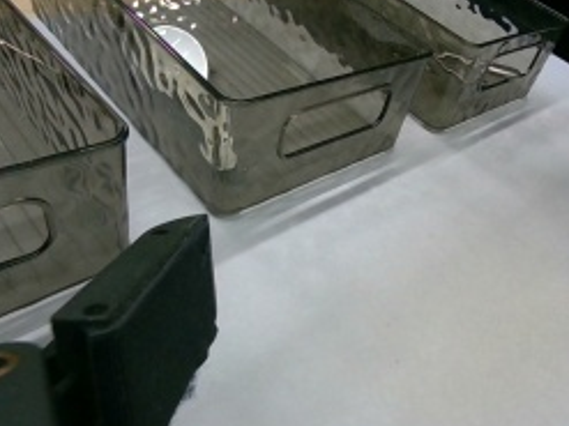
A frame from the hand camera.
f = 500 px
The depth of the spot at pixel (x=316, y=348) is 233 mm.
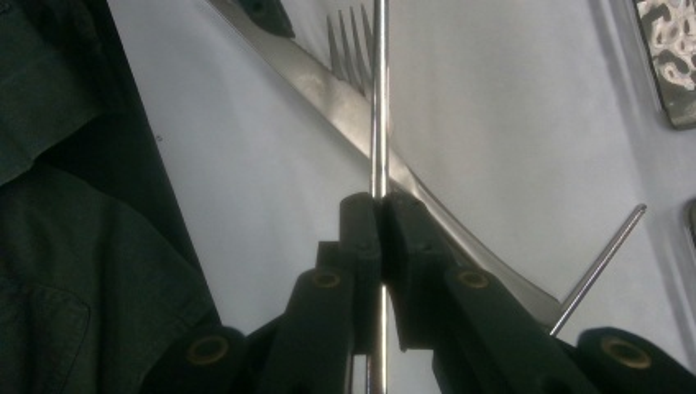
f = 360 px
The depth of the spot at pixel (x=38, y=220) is 188 mm.
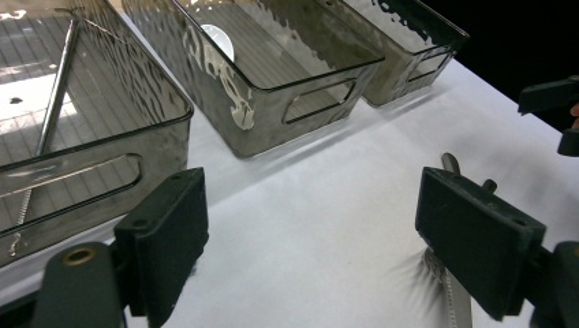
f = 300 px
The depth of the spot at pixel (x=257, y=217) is 225 mm.
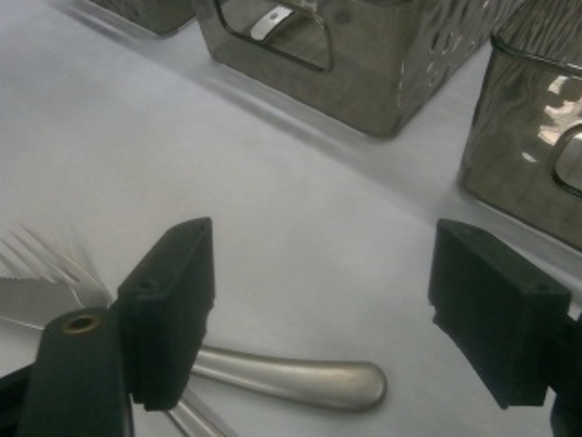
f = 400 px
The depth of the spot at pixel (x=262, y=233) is 192 mm.
